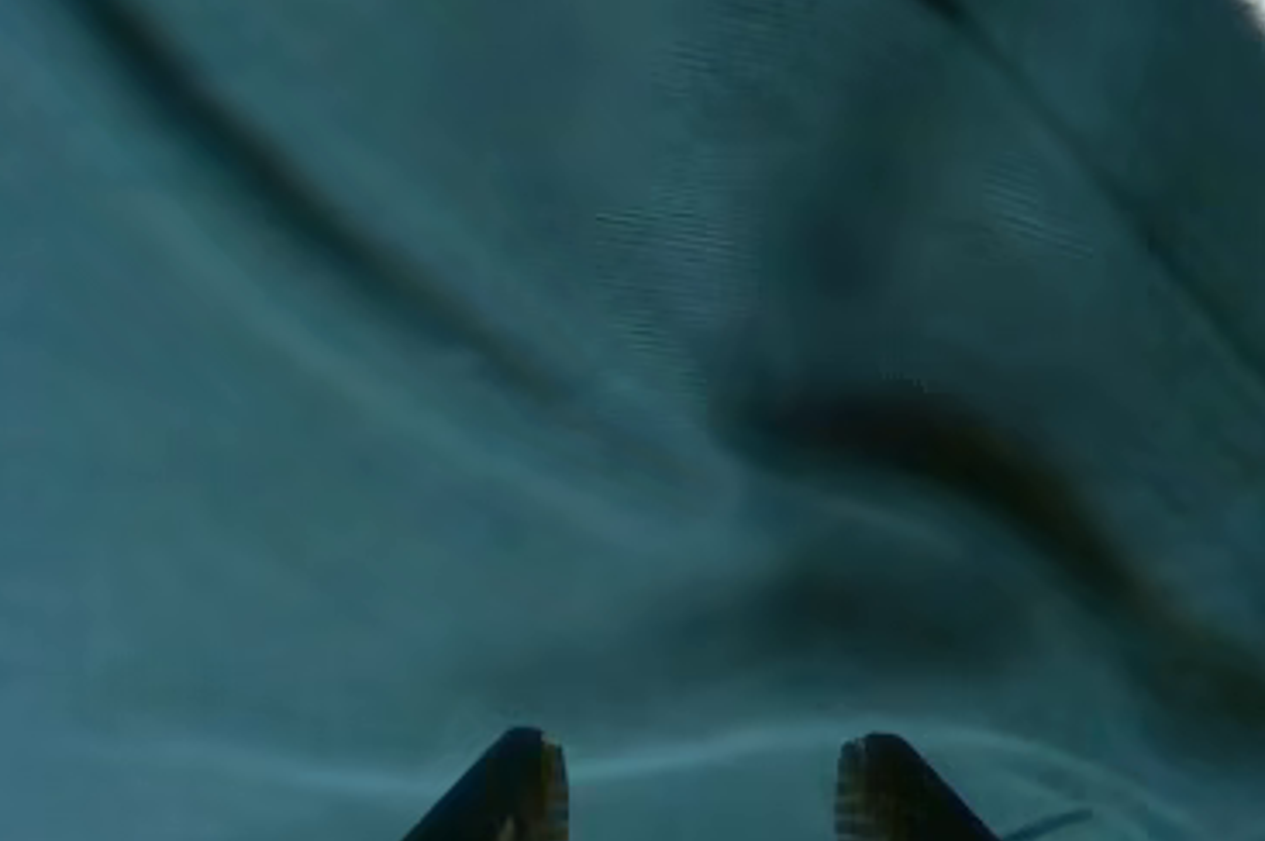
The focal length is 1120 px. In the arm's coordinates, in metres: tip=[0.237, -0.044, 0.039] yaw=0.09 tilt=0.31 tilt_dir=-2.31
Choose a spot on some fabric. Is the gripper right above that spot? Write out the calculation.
Fabric: at (467, 249)
Going straight down, the gripper lands at: (792, 440)
Error right in the picture ≈ -0.038 m
Error up in the picture ≈ 0.021 m
Picture right, in the arm's axes = (cos(yaw), sin(yaw)) = (cos(0.09), sin(0.09)) = (0.996, 0.090)
Picture up, in the arm's axes = (-sin(yaw), cos(yaw)) = (-0.090, 0.996)
Move = error right * picture right + error up * picture up = -0.038 * (0.996, 0.090) + 0.021 * (-0.090, 0.996) = (-0.040, 0.017) m
New position = tip + move = (0.237, -0.044) + (-0.040, 0.017) = (0.197, -0.027) m
Length of the move = sqrt((-0.040)^2 + 0.017^2) = 0.043 m
Lined up (within 0.02 m)? 0.043 >= 0.02, so no
